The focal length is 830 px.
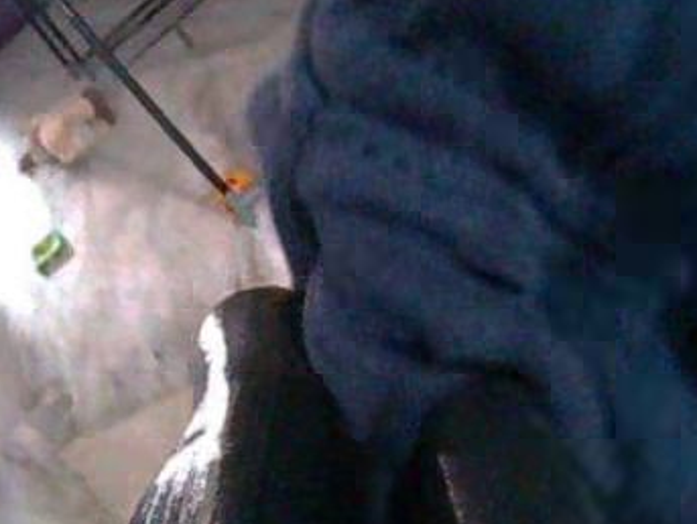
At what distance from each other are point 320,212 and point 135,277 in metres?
1.233

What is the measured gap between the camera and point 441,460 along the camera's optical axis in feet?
0.209

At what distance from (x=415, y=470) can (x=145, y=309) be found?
1183 millimetres

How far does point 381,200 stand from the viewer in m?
0.074

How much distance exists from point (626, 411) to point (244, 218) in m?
1.171

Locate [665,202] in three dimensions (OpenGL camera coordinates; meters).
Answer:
(0.032, 0.006, -0.086)

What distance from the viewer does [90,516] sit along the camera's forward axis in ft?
3.320

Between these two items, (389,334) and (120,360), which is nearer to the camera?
(389,334)

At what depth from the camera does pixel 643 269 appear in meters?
0.086

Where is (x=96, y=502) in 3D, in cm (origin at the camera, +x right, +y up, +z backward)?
(-32.5, -31.0, -102.1)

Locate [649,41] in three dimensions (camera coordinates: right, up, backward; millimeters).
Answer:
(27, 20, -75)

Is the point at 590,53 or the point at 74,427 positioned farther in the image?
the point at 74,427

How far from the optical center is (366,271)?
7.3 cm

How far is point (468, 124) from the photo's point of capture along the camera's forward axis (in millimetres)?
73

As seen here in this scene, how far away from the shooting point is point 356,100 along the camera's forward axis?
0.075 meters

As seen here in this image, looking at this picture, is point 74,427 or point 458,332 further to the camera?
point 74,427

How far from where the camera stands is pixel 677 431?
0.279 feet

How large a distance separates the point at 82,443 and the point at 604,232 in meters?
1.113

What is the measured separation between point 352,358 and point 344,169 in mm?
17

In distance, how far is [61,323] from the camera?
1.270 m

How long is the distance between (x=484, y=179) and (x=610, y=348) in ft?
0.075
